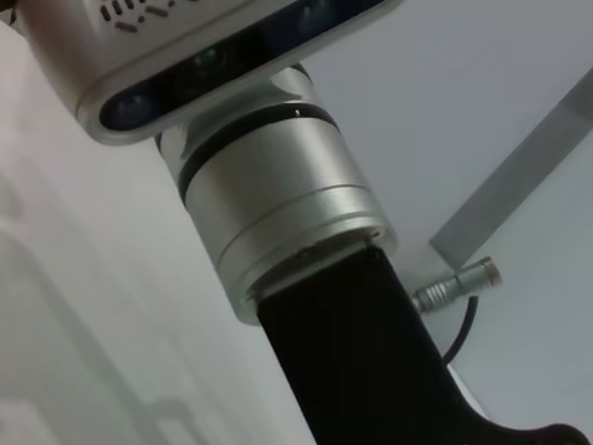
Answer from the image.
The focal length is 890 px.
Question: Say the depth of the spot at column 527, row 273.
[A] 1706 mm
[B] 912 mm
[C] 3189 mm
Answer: [B]

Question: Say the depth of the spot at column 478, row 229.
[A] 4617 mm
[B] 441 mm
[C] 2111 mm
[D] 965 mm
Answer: [D]

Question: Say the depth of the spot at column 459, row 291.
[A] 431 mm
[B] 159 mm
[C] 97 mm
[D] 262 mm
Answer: [D]

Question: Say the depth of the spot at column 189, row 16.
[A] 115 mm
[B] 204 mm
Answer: [B]

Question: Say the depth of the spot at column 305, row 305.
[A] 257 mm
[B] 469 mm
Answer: [A]

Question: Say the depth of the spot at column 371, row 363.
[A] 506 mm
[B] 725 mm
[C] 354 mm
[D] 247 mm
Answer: [D]

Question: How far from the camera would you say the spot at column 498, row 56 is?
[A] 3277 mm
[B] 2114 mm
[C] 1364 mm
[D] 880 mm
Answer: [D]

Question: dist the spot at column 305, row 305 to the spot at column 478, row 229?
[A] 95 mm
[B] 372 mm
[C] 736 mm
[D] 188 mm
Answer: [C]

